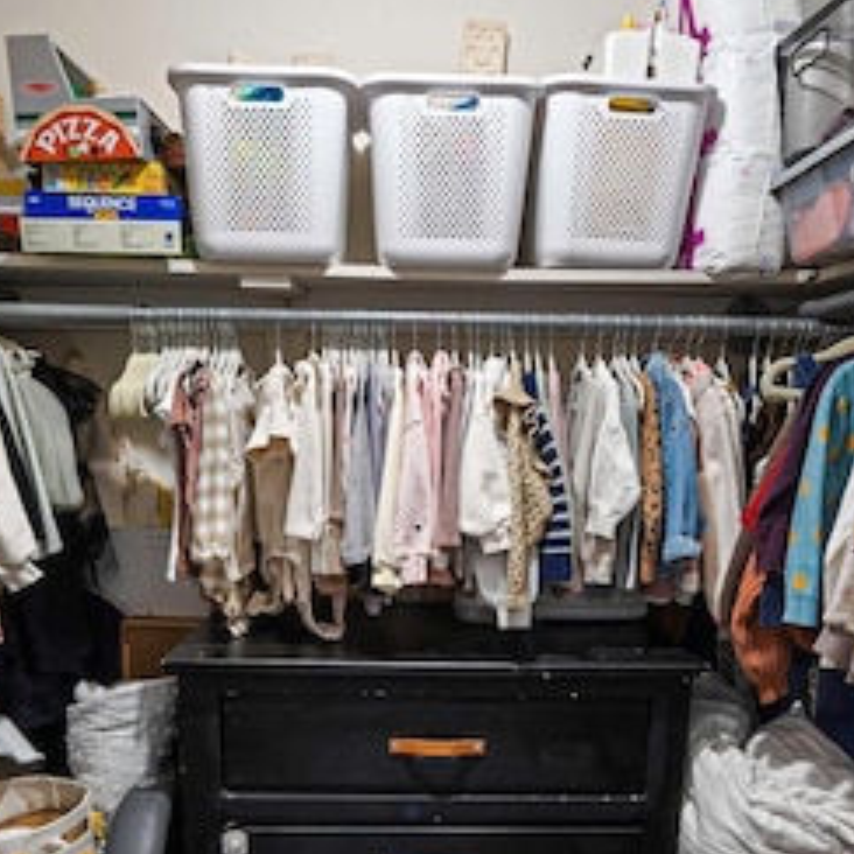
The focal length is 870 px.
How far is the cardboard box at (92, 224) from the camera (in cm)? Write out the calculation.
Edges: (19, 222), (186, 227)
True span: about 31.6 cm
Apparent span = sqrt((186 - 19)^2 + (227 - 222)^2) = 167 px
Distance from the camera = focal length * true span / apparent span = 870 * 31.6 / 167 = 164.6 cm
